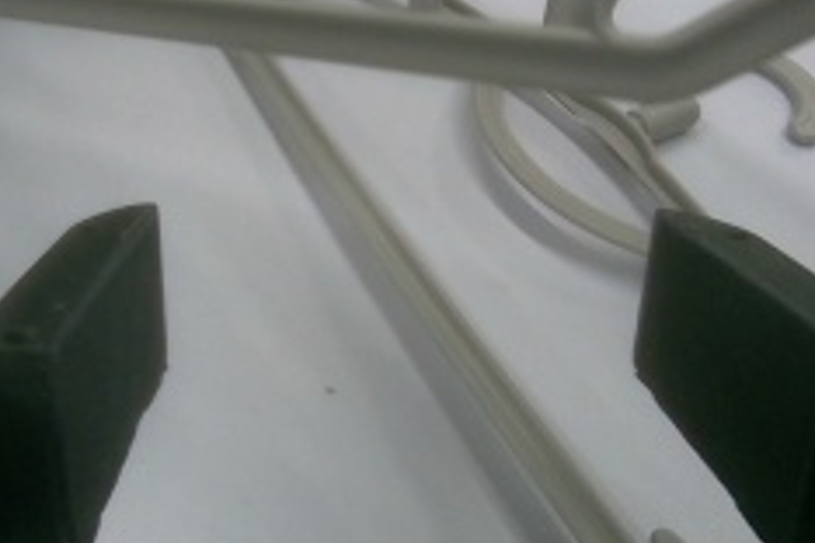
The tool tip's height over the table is 4.2 inches.
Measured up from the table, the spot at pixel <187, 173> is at 0.0 inches.
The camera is 7.7 inches above the table.
